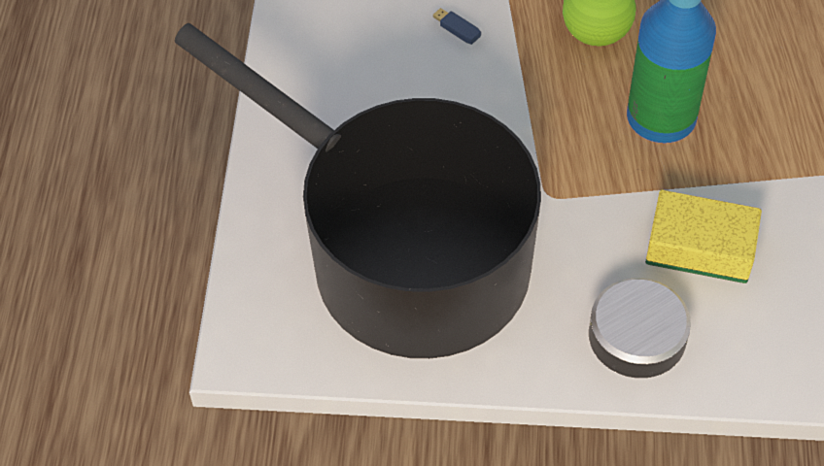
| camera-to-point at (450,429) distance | 2.03 metres |
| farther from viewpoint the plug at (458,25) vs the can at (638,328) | the plug |
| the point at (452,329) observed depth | 1.32 metres |
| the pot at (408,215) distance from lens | 1.44 metres |
